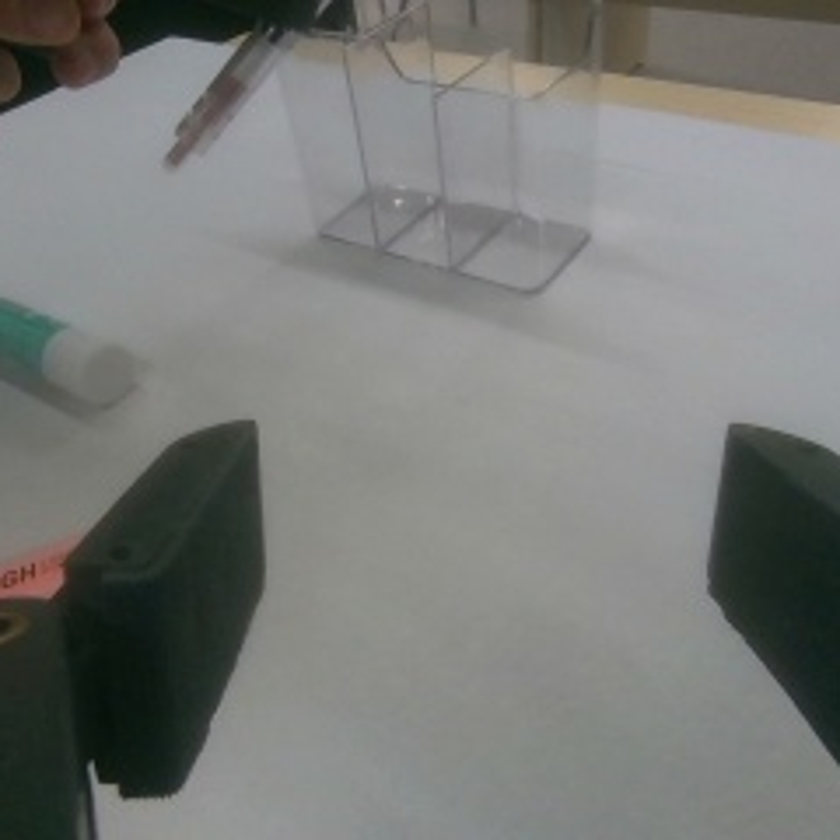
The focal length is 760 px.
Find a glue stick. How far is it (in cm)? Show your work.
Pixel: (71, 358)
Opposite edges: (30, 370), (53, 319)
Apparent size = √((53 - 30)² + (370 - 319)²) = 56 px
Actual size ≈ 2.2 cm
Distance = focal length · actual size / apparent size = 760 · 2.2 / 56 = 29.9 cm
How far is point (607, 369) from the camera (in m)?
0.289
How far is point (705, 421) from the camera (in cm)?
26.5
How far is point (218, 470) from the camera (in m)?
0.084
